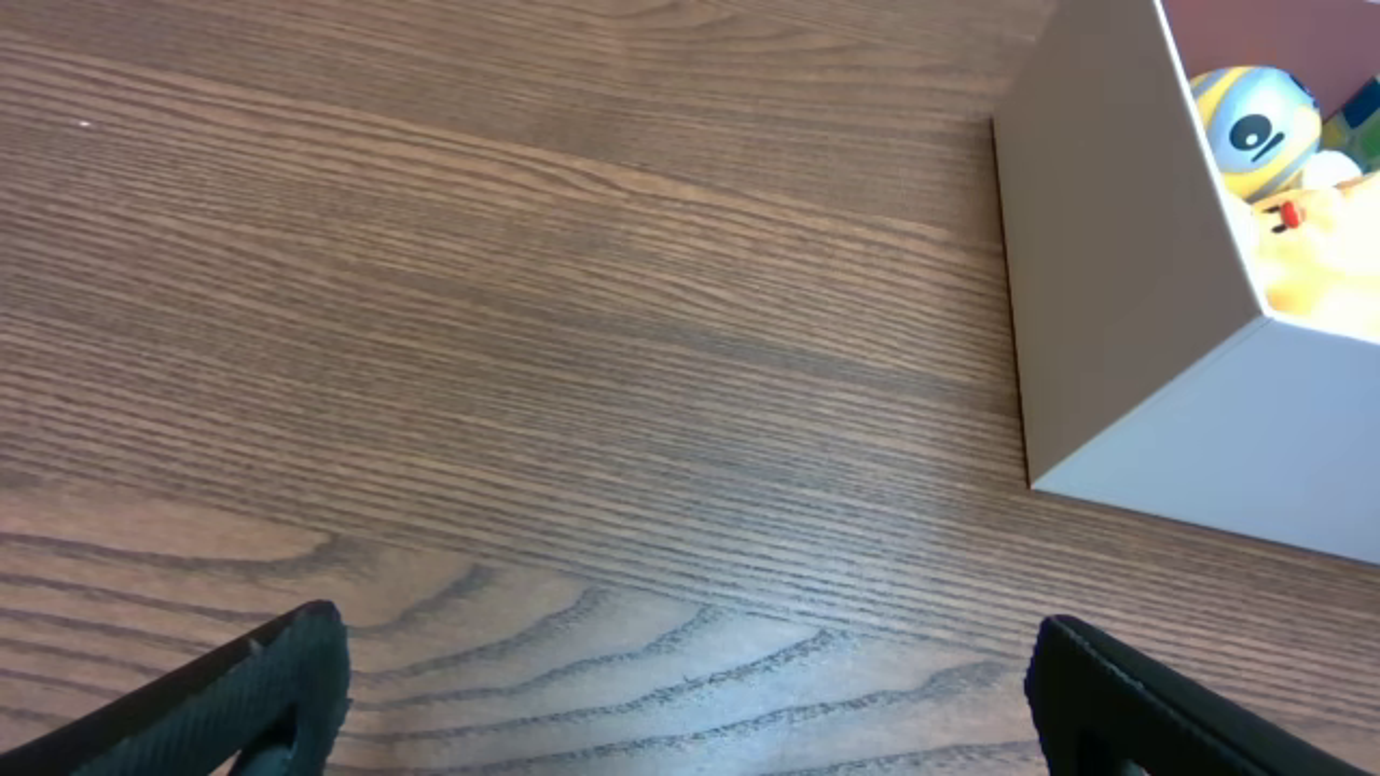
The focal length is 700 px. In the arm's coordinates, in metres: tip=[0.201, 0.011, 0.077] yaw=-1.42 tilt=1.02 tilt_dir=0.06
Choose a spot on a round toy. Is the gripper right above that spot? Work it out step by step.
Round toy: at (1258, 108)
Spot straight below the gripper: (632, 719)
Gap right in the picture: about 0.214 m
Gap up in the picture: about 0.205 m
Picture right, in the arm's axes = (cos(yaw), sin(yaw)) = (cos(-1.42), sin(-1.42)) = (0.150, -0.989)
Picture up, in the arm's axes = (-sin(yaw), cos(yaw)) = (0.989, 0.150)
Move = gap right * picture right + gap up * picture up = 0.214 * (0.150, -0.989) + 0.205 * (0.989, 0.150) = (0.235, -0.181) m
Target = tip + move = (0.201, 0.011) + (0.235, -0.181) = (0.436, -0.170) m
Length of the move = sqrt(0.235^2 + (-0.181)^2) = 0.297 m
Lined up (within 0.02 m)? 0.297 >= 0.02, so no
